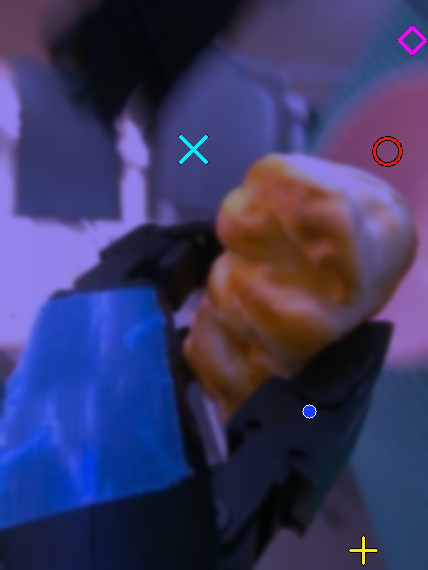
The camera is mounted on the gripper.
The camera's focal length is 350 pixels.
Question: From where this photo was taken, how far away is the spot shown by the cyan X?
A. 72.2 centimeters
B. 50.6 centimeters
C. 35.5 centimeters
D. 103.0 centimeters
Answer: D

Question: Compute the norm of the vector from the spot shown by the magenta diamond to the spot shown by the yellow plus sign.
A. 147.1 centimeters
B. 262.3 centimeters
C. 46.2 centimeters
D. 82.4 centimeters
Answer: A

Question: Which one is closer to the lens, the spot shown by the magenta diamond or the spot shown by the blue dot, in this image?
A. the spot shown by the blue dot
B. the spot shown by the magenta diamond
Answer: A

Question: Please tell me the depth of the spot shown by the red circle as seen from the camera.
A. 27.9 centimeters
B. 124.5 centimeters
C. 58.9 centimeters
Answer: A

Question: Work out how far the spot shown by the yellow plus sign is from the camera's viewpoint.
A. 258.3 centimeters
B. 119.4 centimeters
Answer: B

